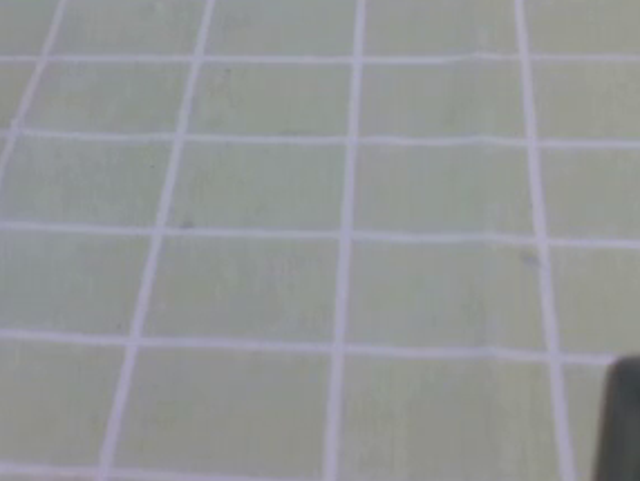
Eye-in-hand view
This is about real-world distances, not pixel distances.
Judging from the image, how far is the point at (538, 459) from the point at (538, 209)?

9.0 cm.

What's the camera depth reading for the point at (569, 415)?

32.4 cm.

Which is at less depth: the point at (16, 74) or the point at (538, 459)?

The point at (538, 459).

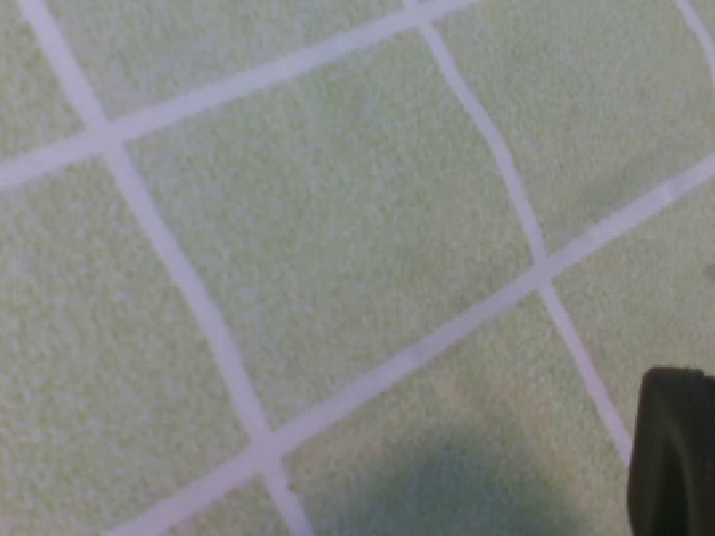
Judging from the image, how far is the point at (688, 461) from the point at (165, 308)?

5.5 cm.

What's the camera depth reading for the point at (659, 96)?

14.9 cm.

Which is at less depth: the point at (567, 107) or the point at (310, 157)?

The point at (310, 157).

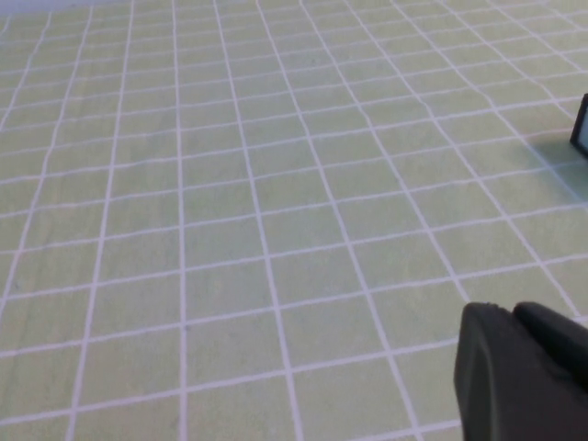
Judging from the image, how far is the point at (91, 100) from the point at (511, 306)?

38.1 cm.

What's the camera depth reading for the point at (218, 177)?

38.6 cm.

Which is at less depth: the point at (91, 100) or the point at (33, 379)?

The point at (33, 379).

